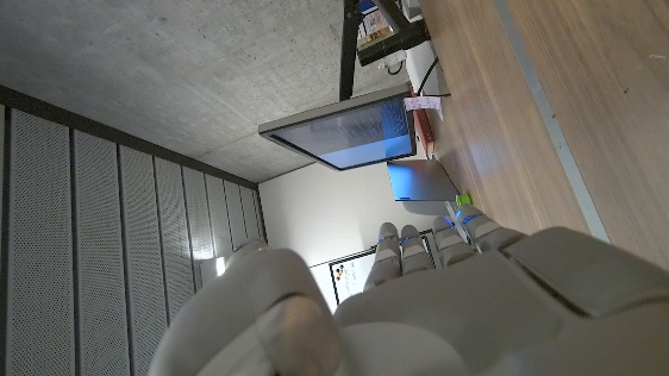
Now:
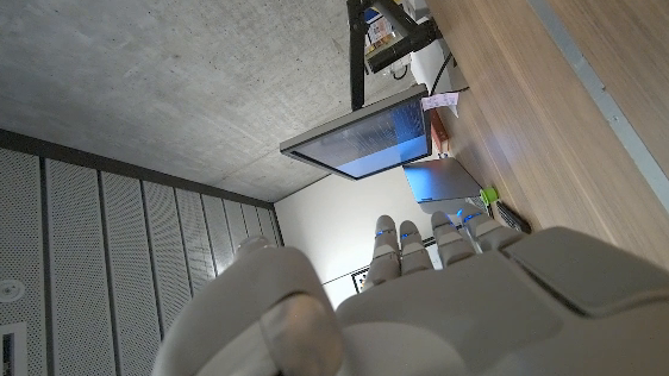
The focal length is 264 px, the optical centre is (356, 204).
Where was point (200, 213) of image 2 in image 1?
[179, 187]
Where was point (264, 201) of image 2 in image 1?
[248, 181]
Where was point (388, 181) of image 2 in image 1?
[372, 176]
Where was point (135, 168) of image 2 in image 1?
[112, 130]
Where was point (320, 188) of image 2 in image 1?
[306, 174]
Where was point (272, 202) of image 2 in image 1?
[256, 183]
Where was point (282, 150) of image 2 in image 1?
[261, 132]
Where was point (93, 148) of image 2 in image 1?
[66, 104]
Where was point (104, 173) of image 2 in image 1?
[77, 132]
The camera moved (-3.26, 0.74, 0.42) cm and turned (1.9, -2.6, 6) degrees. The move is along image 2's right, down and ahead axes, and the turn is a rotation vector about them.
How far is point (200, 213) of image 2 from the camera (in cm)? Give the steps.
In image 1: (179, 187)
Lens distortion: small
Without the rotation = (179, 187) rotated by (-1.9, 2.6, -6) degrees = (196, 214)
Disparity in x = 196 - 200 = -4 px, too small to triangulate
Depth by eye ~ 185.4 cm
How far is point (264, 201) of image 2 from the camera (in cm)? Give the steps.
In image 1: (248, 181)
Lens distortion: small
Without the rotation = (248, 181) rotated by (-1.9, 2.6, -6) degrees = (261, 201)
Disparity in x = 261 - 264 = -3 px, too small to triangulate
Depth by eye ~ 261.9 cm
